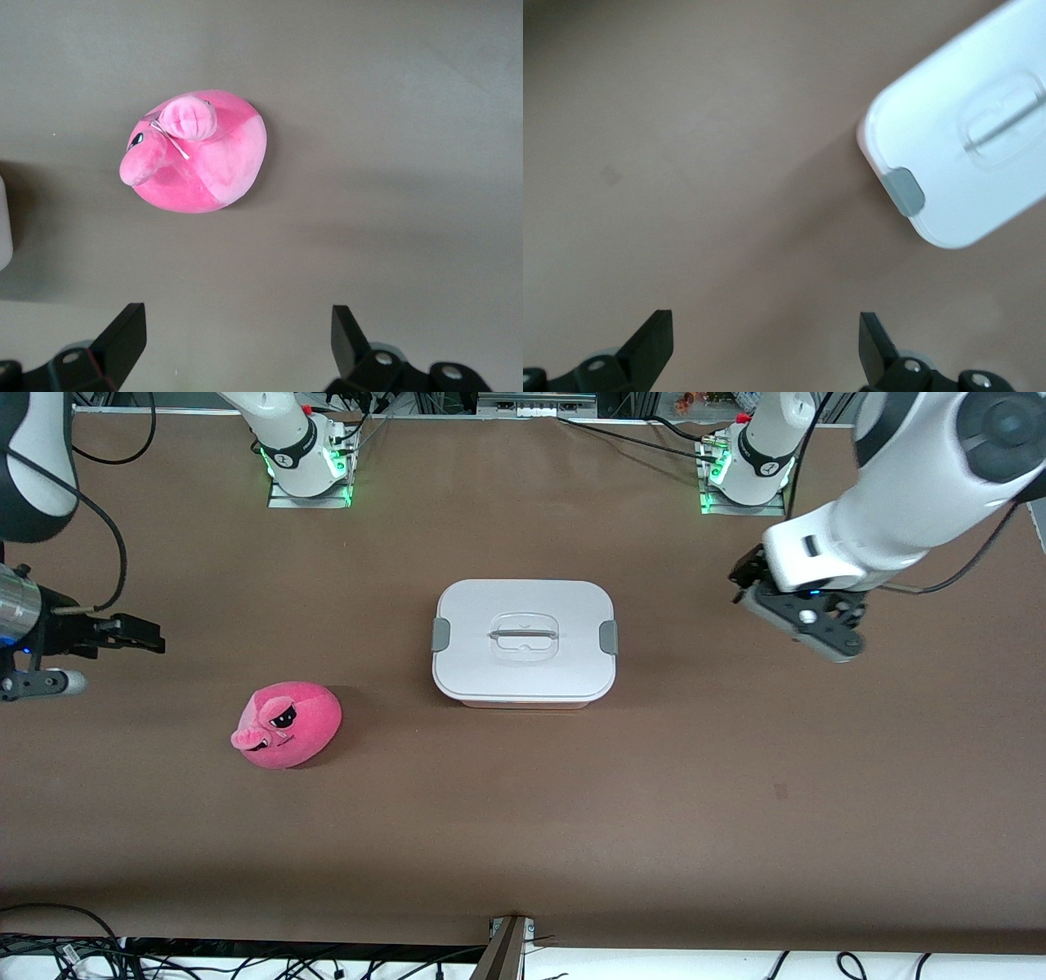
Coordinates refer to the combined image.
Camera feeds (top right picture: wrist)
Check the wrist cam and decide if the hand goes up or down to aim at the box at (968, 147).
Answer:
up
How far ahead of your fingertips is the box at (968, 147), counting only the way the gripper faces? (in centimetres) Number only.
Answer:
24.1
hmm, the box at (968, 147)... left of my hand or right?
Answer:
right
